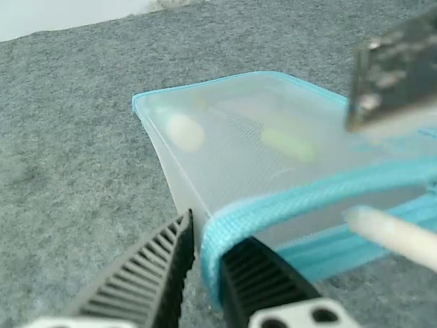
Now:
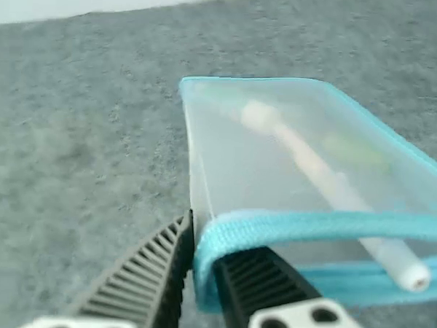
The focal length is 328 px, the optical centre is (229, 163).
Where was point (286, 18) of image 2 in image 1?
[233, 22]
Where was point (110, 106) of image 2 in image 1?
[62, 124]
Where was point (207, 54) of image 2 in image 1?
[158, 63]
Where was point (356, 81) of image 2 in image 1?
[304, 77]
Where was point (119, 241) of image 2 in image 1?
[80, 261]
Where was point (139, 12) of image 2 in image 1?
[86, 27]
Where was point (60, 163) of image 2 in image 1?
[14, 189]
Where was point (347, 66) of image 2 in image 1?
[294, 64]
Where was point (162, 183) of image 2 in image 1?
[121, 197]
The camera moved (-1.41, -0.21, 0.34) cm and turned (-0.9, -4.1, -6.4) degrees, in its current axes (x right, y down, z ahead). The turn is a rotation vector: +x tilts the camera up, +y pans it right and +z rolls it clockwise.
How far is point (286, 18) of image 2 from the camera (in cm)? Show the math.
In image 1: (233, 22)
Lens distortion: small
With the camera's turn undone = (233, 22) rotated by (0.9, 4.1, 6.4) degrees = (273, 18)
Shift in x = 273 - 286 = -13 px
Pixels from centre = 273 - 229 = 44 px
Depth = (focal length * move right - pixels from centre * move ahead) / shift = (328 * (-1.41) - 44 * 0.34) / (-13) = (-462.48 - 14.96) / (-13) = -477.44 / (-13) = 36.7 cm
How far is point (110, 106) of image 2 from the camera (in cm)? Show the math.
In image 1: (62, 124)
Lens distortion: small
With the camera's turn undone = (62, 124) rotated by (0.9, 4.1, 6.4) degrees = (96, 104)
Shift in x = 96 - 110 = -14 px
Pixels from centre = 96 - 229 = -133 px
Depth = (focal length * move right - pixels from centre * move ahead) / shift = (328 * (-1.41) - (-133) * 0.34) / (-14) = (-462.48 - (-45.22)) / (-14) = -417.26 / (-14) = 29.8 cm
